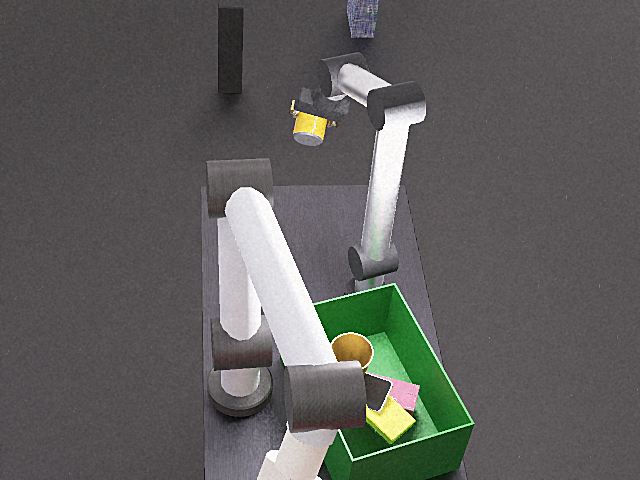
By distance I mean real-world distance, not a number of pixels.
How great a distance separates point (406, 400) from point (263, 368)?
0.321 meters

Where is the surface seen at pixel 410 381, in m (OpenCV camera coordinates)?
(0.201, 0.314, 2.204)

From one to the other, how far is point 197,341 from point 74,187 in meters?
0.809

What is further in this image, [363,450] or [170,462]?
[170,462]

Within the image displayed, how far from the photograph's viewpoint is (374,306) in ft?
7.235

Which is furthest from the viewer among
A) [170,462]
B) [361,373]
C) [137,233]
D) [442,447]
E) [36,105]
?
[36,105]

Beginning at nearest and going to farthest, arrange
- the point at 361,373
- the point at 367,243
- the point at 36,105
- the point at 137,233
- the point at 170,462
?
the point at 361,373
the point at 367,243
the point at 170,462
the point at 137,233
the point at 36,105

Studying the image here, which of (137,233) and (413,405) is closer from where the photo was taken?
(413,405)

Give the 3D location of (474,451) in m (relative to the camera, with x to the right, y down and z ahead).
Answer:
(0.447, 0.612, 2.876)

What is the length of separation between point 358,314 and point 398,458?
15.14 inches

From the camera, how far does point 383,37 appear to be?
424.4 cm

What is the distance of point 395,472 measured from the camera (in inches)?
77.43

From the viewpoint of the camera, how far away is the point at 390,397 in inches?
80.58

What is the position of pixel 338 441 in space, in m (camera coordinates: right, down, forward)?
(0.036, 0.390, 1.922)

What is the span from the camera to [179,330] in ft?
10.152

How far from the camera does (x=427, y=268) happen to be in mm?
3352

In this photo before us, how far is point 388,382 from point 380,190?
0.395 meters

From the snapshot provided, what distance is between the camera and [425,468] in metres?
2.005

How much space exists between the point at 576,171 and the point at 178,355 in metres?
1.686

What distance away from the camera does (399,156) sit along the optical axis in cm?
200.0

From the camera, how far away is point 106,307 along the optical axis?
10.284 feet

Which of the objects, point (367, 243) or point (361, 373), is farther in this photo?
point (367, 243)

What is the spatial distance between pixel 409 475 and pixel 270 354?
0.371 metres
